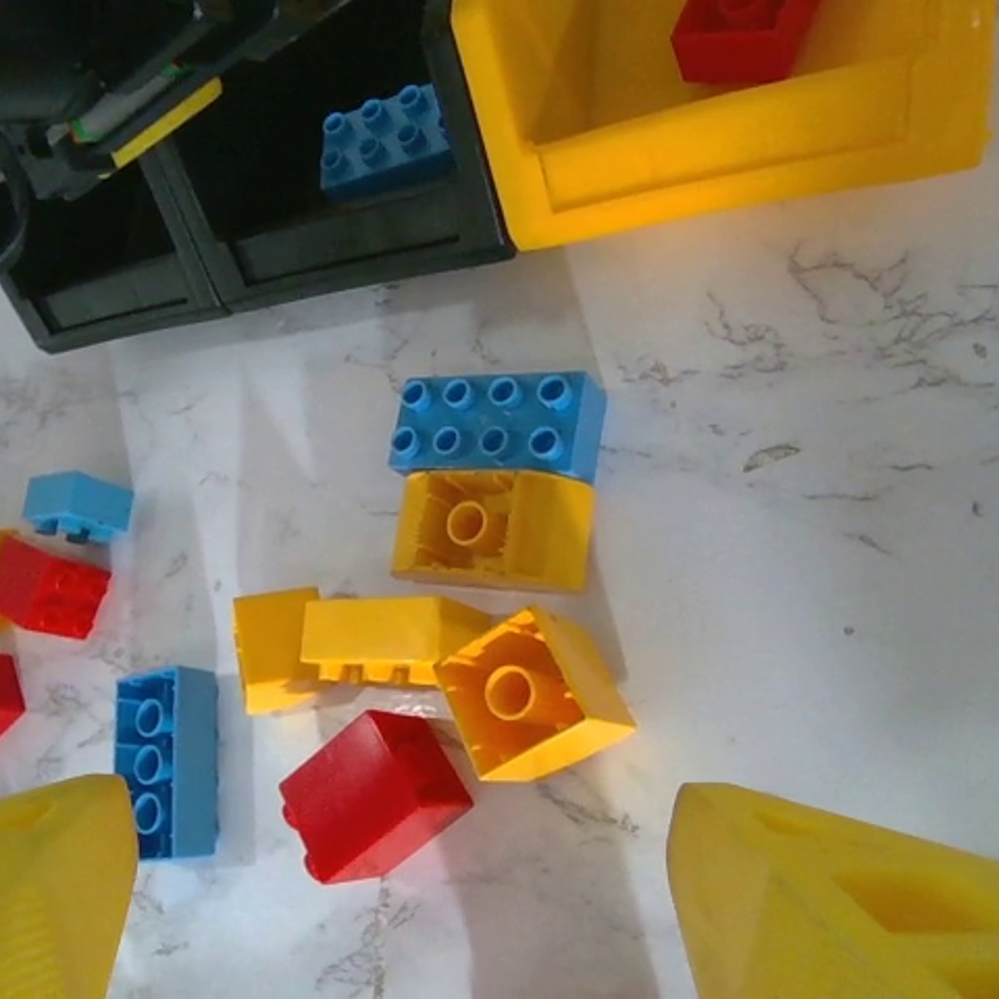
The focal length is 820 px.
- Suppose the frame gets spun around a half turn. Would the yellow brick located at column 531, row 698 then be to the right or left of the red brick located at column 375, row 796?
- left
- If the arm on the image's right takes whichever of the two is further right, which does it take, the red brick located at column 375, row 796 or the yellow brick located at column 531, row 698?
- the yellow brick
